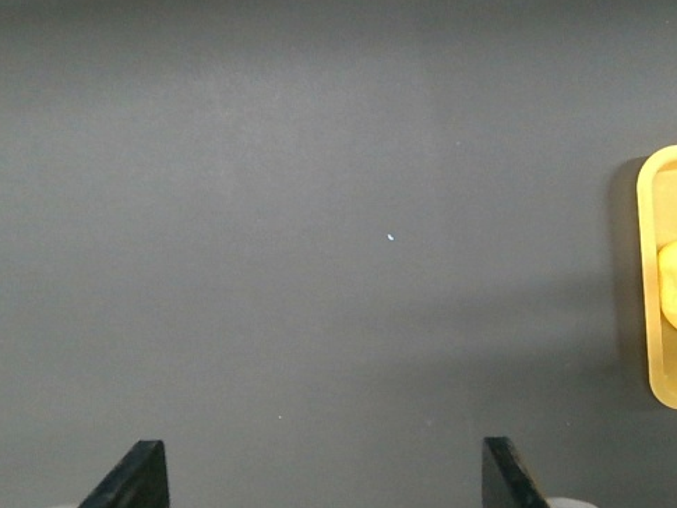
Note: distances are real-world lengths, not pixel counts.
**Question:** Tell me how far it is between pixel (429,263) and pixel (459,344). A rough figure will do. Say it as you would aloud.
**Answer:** nine centimetres

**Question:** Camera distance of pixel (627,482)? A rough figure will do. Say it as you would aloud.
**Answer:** fifty-six centimetres

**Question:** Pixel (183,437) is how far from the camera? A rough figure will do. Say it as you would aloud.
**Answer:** fifty-eight centimetres

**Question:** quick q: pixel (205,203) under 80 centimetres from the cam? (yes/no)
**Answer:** yes

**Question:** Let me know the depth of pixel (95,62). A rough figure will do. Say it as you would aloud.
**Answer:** fifty-five centimetres

